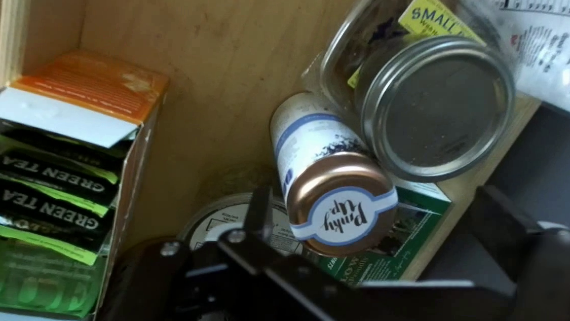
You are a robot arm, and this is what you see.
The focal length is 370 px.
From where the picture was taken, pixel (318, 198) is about 21.1 cm away.
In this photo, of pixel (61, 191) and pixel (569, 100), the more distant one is pixel (569, 100).
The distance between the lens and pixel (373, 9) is 24.4 cm.
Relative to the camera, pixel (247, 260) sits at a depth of 10.4 cm.
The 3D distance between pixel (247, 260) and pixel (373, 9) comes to 20.2 cm.
